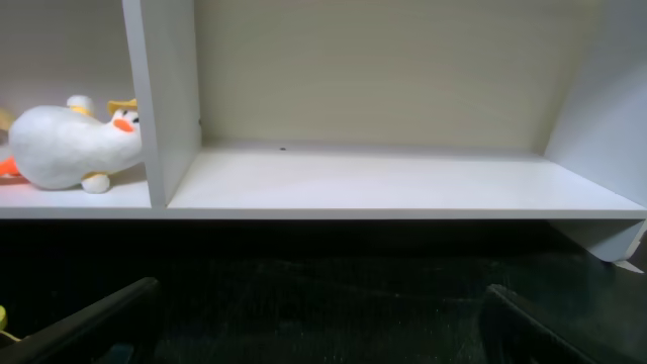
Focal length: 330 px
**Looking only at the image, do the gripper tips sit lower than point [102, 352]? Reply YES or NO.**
NO

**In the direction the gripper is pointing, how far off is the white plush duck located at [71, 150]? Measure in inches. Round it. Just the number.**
8

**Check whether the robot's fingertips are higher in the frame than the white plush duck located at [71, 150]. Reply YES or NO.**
NO

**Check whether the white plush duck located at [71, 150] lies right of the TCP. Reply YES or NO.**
NO

